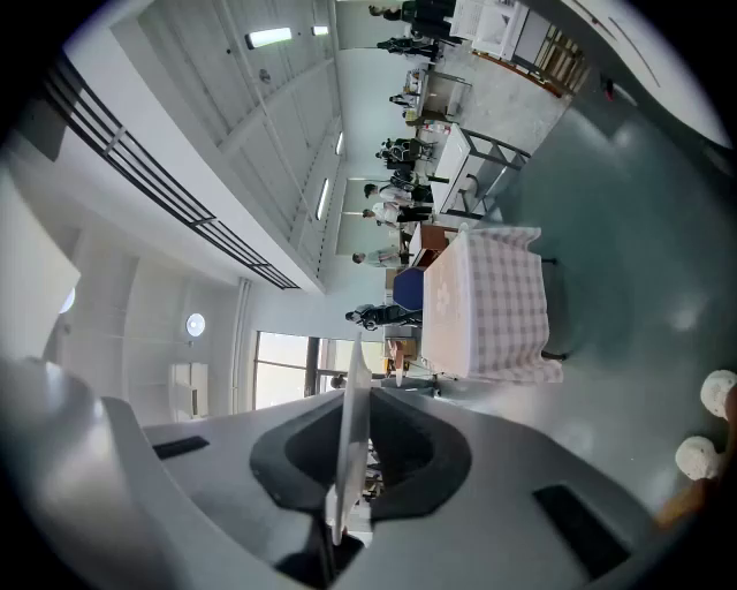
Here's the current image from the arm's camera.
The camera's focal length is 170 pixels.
At which pixel can you see any worktop, and how far away, in metres? It may not be in the frame, in which case answer 'missing'.
=> (x=495, y=302), 0.61m
Quick one: depth of the spot at pixel (x=335, y=296)? I need it in metres. Answer in a sentence.
=> The depth is 4.59m.
